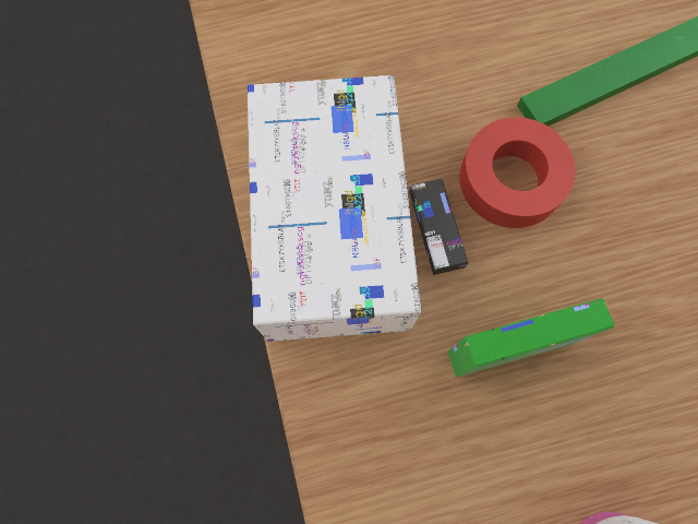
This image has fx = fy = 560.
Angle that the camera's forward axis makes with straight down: 17°
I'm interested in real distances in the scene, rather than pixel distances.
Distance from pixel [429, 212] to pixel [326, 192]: 0.070m
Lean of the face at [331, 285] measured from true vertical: 90°
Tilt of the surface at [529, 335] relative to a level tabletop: 0°
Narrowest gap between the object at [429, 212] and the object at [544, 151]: 0.012m
